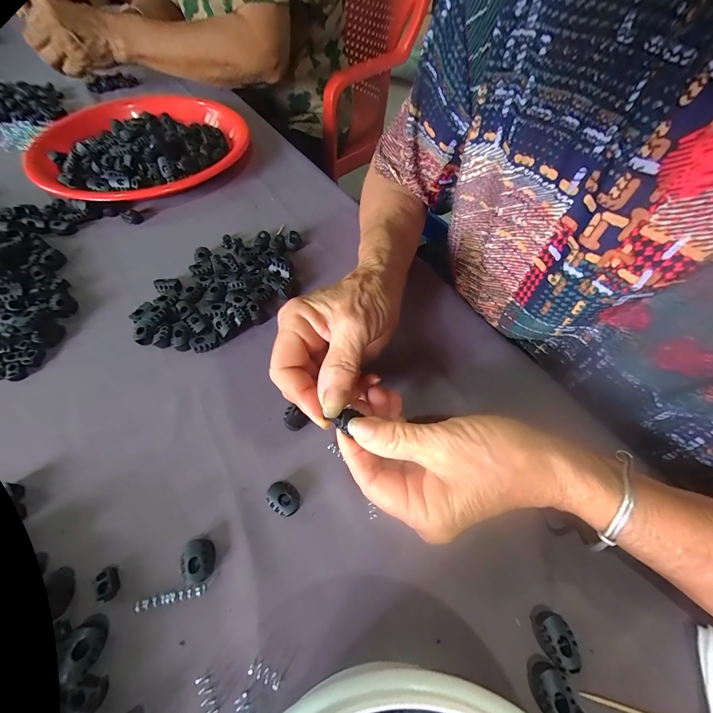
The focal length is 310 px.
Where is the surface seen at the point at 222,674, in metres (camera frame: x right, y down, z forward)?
(-0.069, 0.165, 0.159)

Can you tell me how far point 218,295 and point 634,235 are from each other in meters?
0.297

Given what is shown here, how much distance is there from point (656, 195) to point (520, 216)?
78 millimetres

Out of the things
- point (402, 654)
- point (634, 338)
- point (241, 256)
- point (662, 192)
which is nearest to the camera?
point (662, 192)

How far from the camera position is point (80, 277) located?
0.995 ft

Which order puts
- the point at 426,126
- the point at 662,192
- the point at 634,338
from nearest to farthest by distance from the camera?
1. the point at 662,192
2. the point at 634,338
3. the point at 426,126

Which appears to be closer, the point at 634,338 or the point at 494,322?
the point at 634,338

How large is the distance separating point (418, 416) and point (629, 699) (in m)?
0.178

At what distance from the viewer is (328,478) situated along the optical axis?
21.0cm

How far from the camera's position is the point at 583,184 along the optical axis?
0.168 m

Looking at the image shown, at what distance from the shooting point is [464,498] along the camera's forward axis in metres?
0.157

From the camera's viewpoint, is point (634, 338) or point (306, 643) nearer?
point (306, 643)

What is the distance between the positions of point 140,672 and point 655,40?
15.07 inches

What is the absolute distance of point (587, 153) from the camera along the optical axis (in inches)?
6.38

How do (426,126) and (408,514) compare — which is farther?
(426,126)

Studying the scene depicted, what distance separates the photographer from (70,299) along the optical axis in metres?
0.281

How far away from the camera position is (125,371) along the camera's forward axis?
0.250m

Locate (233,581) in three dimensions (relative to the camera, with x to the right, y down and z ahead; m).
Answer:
(-0.072, 0.132, 0.180)

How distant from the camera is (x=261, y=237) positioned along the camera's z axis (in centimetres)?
33.0

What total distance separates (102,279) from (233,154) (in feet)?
0.702

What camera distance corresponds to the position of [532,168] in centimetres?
19.1

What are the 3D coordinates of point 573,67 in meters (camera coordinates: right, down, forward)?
(0.110, -0.146, 0.156)

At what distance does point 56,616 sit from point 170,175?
1.290 feet
